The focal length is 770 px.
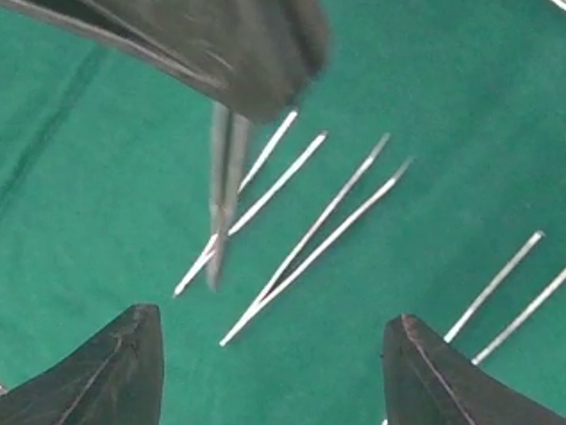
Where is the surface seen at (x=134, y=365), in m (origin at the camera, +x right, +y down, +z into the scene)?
(-0.023, 0.024, 0.119)

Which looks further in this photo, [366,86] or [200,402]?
[200,402]

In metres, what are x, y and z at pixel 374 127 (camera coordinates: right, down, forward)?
(0.037, -0.035, 0.318)

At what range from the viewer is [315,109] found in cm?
32.6

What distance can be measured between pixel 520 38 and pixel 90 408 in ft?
0.817

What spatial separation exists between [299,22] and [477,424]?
0.257ft

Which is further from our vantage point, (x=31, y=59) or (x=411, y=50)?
(x=31, y=59)

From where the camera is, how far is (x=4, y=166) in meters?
0.384

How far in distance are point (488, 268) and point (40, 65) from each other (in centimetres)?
22.9

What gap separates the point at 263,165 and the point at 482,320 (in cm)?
11.2

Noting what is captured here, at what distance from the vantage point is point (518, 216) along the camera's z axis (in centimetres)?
30.0

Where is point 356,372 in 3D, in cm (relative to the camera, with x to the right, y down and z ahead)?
(3.1, 6.8, 32.6)

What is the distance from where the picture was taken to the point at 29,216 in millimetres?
380

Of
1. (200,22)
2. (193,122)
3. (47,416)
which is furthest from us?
(193,122)

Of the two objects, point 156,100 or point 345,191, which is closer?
point 345,191

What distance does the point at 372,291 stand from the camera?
322 millimetres

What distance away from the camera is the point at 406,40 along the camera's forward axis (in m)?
0.311

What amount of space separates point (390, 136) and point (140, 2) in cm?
19.3

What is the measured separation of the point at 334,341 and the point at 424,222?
64 millimetres

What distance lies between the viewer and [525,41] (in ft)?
0.969

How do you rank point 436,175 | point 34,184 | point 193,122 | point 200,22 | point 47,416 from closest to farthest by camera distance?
point 47,416, point 200,22, point 436,175, point 193,122, point 34,184

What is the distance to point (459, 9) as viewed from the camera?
0.995ft

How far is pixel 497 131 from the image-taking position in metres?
0.301
